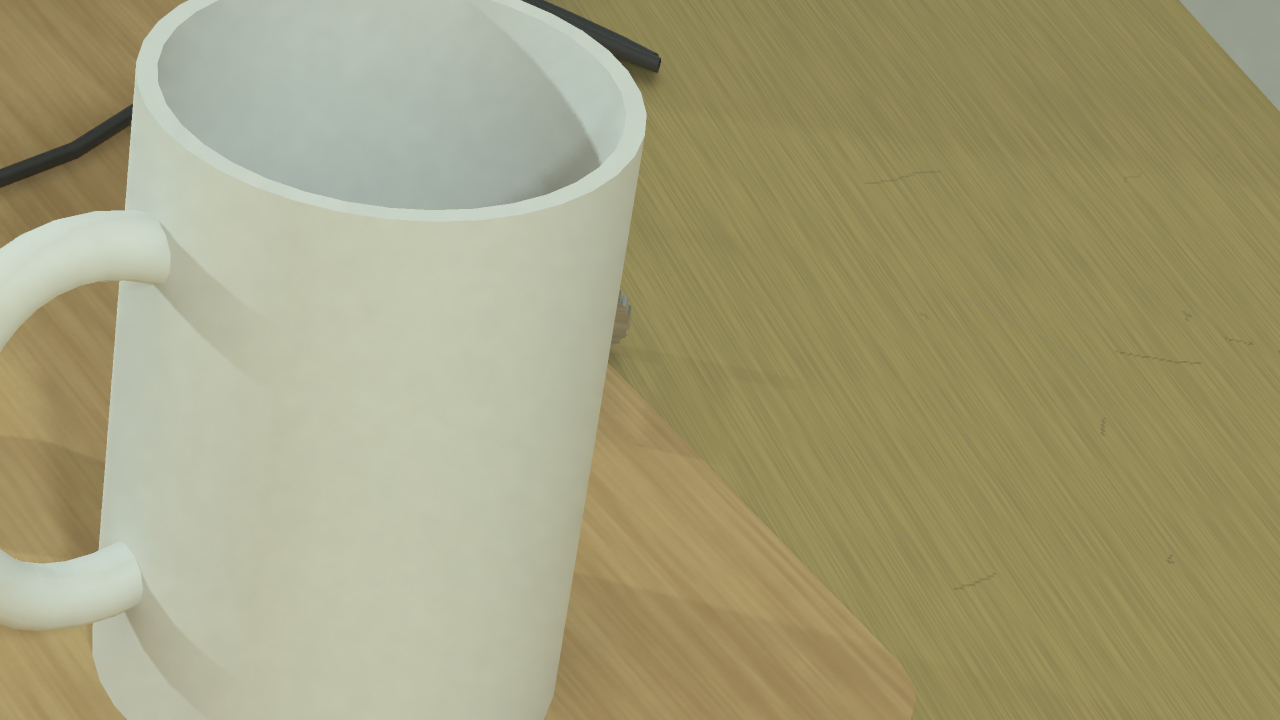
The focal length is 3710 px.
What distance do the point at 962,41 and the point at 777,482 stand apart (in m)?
0.182

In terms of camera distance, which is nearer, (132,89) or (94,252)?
(94,252)

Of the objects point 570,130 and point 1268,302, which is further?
point 1268,302

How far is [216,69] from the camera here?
553 mm

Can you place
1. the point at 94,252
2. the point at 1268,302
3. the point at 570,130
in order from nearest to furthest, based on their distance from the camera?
the point at 94,252 < the point at 570,130 < the point at 1268,302

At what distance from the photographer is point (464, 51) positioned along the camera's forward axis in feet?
1.850

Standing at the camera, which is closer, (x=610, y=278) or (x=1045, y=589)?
(x=610, y=278)

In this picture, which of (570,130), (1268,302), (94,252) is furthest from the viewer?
(1268,302)

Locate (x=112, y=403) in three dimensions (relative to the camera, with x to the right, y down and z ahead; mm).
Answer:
(-78, 6, 550)

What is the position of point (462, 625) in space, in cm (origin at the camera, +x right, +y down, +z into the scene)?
(-2.6, 3.9, 54.4)

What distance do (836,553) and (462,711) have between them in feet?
0.319

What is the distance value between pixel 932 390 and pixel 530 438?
160 millimetres

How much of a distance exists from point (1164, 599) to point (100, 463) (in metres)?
0.181

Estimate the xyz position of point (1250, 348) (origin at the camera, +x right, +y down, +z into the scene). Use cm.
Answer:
(11.6, -0.2, 70.5)

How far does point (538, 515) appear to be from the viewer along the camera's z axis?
54.3 centimetres

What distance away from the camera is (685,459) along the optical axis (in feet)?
2.117

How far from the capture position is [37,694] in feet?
1.858

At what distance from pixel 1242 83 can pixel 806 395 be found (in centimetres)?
17.6

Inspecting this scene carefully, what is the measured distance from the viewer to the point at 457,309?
0.511 m

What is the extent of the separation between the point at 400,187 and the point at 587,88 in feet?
0.139

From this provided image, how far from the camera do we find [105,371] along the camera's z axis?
643 mm

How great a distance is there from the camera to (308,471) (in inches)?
20.59

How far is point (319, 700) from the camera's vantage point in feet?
1.787
